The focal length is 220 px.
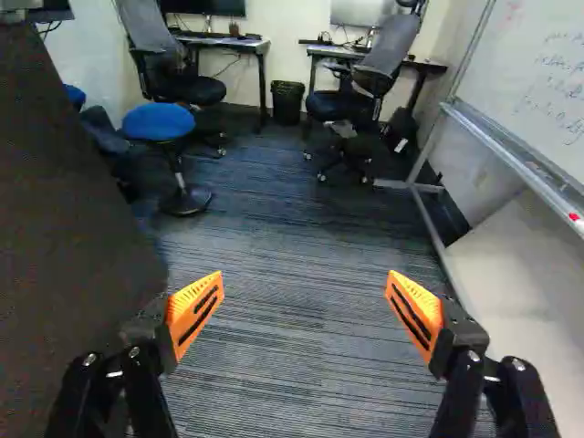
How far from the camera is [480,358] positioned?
10.3cm

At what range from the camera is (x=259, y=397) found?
76.7 centimetres

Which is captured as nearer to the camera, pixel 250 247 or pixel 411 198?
pixel 250 247

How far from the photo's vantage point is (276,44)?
227.2 centimetres

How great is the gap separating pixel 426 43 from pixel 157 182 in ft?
9.195

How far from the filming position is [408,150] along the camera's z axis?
88.32 inches

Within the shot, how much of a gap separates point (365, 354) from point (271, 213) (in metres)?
0.959

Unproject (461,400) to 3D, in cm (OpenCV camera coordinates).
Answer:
(6.5, 6.9, 8.4)

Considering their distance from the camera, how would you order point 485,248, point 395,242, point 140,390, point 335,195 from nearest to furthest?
point 140,390, point 485,248, point 395,242, point 335,195

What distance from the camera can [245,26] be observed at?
2201mm

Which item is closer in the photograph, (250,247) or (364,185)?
(250,247)

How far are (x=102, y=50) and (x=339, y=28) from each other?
6.935ft

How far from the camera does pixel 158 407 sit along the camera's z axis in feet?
0.266

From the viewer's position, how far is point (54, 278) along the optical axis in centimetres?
47.6

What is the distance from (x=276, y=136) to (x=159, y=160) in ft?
3.735

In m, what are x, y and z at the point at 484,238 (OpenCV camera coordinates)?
(0.911, 0.056, 1.056)

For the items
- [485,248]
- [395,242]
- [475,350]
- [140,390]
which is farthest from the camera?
[395,242]

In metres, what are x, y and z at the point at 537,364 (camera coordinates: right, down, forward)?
(0.820, 0.473, 0.709)

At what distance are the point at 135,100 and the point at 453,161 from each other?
295.2 cm

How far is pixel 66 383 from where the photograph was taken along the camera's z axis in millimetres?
89

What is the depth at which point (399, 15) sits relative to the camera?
1.348 meters

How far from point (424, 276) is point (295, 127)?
2.133 metres

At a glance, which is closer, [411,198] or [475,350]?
[475,350]
